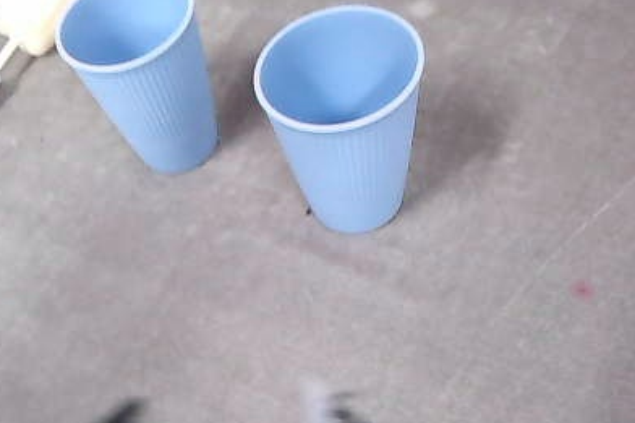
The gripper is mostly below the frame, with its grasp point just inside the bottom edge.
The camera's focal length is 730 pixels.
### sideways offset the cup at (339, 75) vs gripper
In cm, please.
5.9 cm to the right

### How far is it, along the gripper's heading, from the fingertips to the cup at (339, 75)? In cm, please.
about 30.1 cm

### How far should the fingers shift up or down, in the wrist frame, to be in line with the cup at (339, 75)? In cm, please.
3.0 cm up

